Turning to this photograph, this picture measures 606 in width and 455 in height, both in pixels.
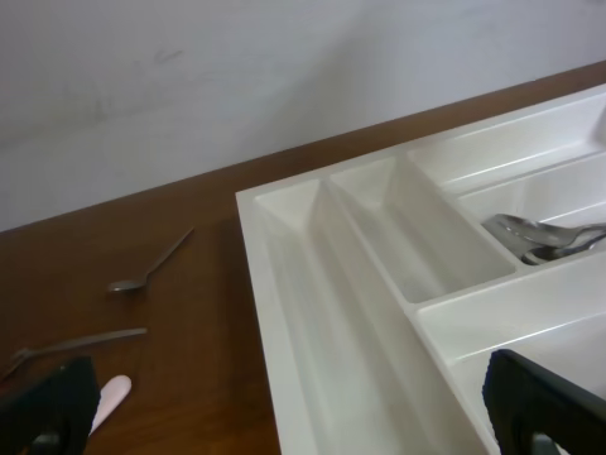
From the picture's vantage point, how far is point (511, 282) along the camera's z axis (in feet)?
0.846

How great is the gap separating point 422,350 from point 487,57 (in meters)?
0.530

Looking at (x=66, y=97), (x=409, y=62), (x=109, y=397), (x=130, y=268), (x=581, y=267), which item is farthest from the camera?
(x=409, y=62)

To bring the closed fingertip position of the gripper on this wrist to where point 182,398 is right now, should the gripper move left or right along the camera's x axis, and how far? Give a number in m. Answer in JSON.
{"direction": "left", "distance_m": 0.085}

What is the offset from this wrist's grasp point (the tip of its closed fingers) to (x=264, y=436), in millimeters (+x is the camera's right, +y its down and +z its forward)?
(-22, 99, 164)

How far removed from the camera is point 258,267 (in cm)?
31.3

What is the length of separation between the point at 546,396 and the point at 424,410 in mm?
189

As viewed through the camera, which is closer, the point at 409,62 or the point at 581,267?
the point at 581,267

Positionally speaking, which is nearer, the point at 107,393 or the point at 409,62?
the point at 107,393

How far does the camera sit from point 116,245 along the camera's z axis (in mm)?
492

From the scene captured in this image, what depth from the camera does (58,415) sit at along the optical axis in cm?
7.9

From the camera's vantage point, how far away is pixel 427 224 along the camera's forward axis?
1.224 feet

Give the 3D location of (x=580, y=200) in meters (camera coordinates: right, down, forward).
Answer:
(0.248, -0.024, 0.370)

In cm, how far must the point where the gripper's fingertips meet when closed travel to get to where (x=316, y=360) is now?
21.1

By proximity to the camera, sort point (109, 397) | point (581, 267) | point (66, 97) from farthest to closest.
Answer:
1. point (66, 97)
2. point (109, 397)
3. point (581, 267)

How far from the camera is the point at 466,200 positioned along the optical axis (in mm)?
350

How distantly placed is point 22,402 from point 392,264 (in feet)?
1.054

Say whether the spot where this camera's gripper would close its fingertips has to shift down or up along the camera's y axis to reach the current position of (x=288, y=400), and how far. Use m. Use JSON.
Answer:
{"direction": "down", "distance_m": 0.056}

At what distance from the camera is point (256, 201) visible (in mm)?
403

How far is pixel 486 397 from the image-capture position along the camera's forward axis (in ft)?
0.318

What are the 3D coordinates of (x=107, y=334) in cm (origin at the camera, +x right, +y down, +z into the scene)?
(-17.7, 9.7, 36.6)

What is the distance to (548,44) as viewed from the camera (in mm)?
614

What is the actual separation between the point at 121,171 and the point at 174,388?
0.381m

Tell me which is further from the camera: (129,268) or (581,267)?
(129,268)

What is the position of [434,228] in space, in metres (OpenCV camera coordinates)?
(0.115, 0.001, 0.362)

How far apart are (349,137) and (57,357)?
0.455m

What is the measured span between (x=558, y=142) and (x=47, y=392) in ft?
1.718
